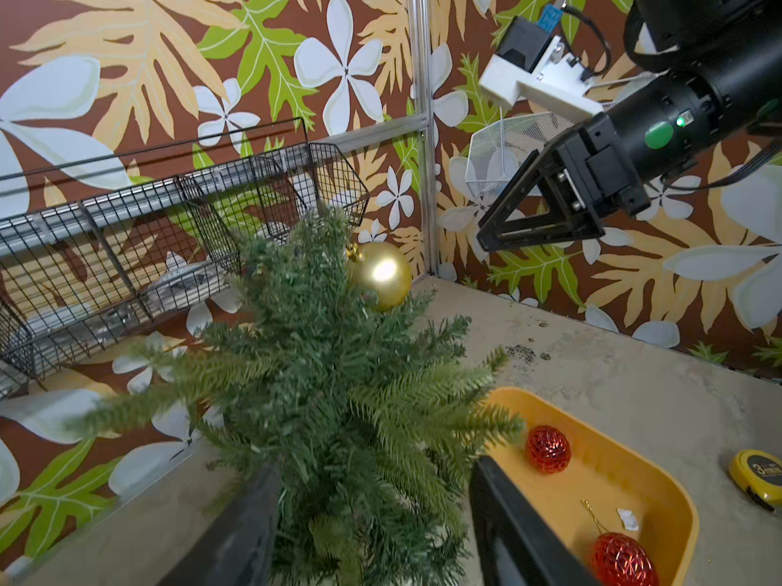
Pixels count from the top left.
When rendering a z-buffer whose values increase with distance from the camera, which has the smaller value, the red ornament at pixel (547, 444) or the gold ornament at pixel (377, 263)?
the gold ornament
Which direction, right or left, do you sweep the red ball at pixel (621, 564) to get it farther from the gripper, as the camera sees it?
right
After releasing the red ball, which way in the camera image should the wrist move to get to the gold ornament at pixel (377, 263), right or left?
left
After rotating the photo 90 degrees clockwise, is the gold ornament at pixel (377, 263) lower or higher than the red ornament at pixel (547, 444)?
higher
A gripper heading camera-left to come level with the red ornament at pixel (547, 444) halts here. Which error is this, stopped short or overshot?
overshot
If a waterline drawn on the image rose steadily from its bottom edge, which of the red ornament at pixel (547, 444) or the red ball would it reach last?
the red ornament
